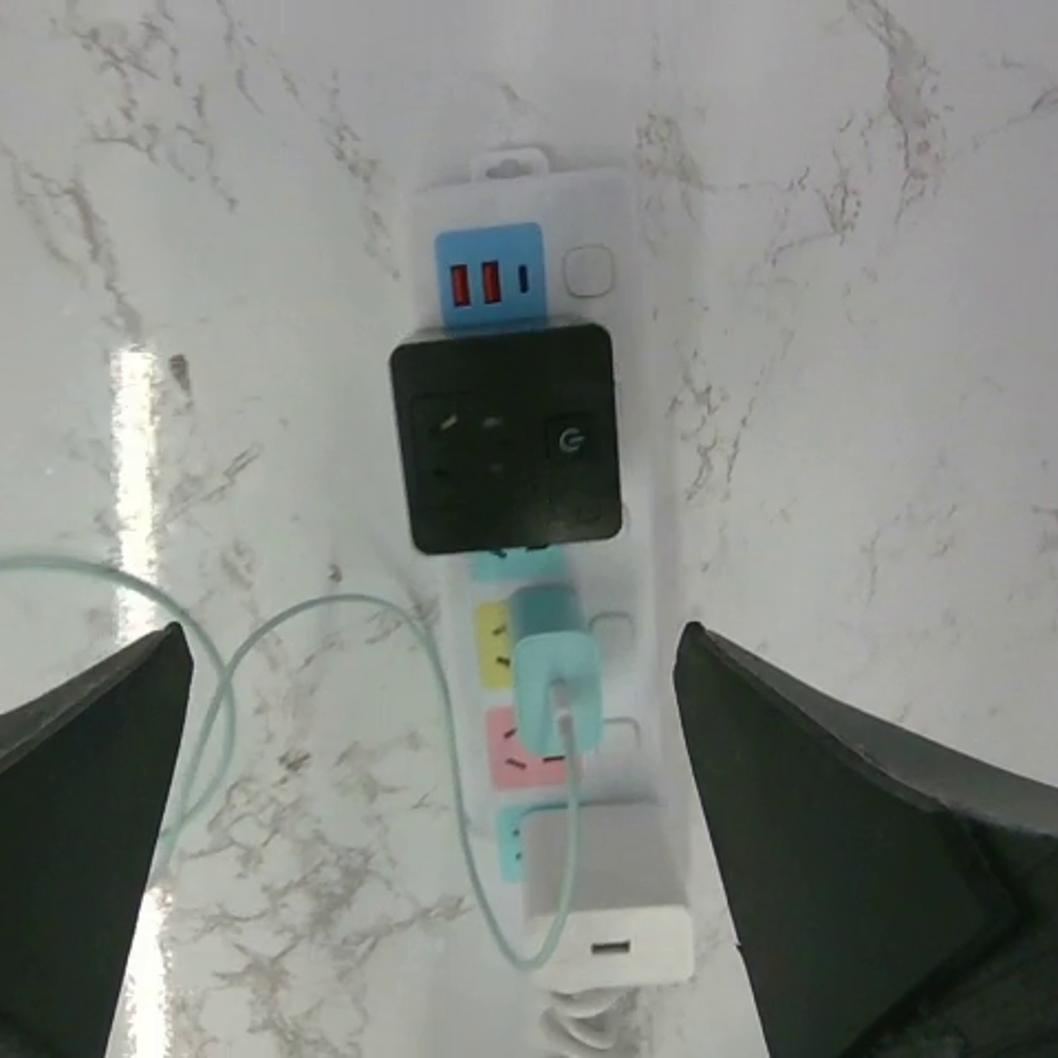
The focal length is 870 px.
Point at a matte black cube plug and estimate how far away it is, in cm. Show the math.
Pixel: (510, 435)
Edges: (498, 331), (521, 548)
Apparent size = √((521 − 498)² + (548 − 331)²) = 218 px
Physical size ≈ 5.9 cm
Depth = focal length × physical size / apparent size = 870 × 5.9 / 218 = 23.5 cm
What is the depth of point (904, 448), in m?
0.319
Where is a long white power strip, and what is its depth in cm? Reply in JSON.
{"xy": [605, 221], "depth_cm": 29.6}
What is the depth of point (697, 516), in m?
0.328
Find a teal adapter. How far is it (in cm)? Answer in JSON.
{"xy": [549, 662], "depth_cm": 27.0}
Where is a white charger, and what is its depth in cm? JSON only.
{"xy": [605, 904], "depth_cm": 27.8}
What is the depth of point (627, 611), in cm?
33.8
